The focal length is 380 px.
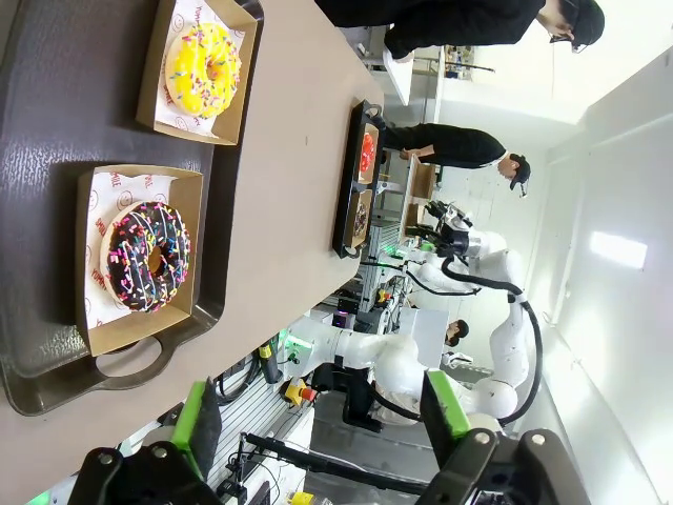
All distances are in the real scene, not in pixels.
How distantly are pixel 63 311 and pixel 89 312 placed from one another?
0.025 m

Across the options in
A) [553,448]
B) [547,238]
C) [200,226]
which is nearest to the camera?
[553,448]

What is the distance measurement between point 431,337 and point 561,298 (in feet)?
6.599

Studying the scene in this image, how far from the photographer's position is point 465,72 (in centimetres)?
391.7

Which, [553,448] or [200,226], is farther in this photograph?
[200,226]

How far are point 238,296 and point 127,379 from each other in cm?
24.5

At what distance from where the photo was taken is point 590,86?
3.374 m

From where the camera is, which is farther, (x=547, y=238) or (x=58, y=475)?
(x=547, y=238)

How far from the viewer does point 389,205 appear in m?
3.040

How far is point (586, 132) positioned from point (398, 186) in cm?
261.2

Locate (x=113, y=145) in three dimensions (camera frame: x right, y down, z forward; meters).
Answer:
(-0.179, -0.094, 0.270)

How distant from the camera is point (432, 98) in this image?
3.952 metres

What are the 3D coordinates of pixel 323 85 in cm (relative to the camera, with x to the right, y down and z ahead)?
(-1.4, -33.3, 67.8)

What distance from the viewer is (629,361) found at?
219.2 cm

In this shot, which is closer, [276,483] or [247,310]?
[247,310]

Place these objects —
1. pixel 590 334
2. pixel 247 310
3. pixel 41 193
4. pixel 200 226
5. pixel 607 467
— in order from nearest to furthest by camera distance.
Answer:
1. pixel 41 193
2. pixel 200 226
3. pixel 247 310
4. pixel 607 467
5. pixel 590 334

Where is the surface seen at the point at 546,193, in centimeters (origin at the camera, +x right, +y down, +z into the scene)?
(280.1, -86.5, 435.8)

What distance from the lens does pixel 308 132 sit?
0.663m

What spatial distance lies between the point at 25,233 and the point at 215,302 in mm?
258

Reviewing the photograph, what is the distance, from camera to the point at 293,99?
57.3 centimetres

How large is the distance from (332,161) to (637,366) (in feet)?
9.019

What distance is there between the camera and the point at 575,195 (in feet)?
12.169

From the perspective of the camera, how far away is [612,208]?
9.424ft
